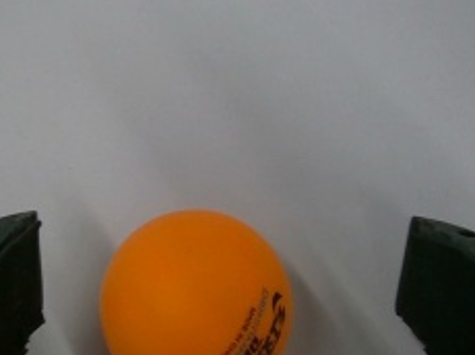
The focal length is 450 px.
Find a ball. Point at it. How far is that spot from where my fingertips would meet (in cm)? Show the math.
Where the fingertips would meet: pixel (209, 236), depth: about 11.2 cm
Ball: pixel (197, 306), depth: about 7.8 cm
Forward = object depth - fingertip depth = 7.8 - 11.2 = -3.4 cm
Right of the fingertips: about -0.5 cm
Down from the fingertips: about 1.0 cm
Distance = sqrt(forward^2 + right^2 + down^2) = sqrt((-3.4)^2 + (-0.5)^2 + 1.0^2) = 3.6 cm
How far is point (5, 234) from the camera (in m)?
0.078
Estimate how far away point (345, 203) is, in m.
0.123
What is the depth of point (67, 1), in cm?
15.2
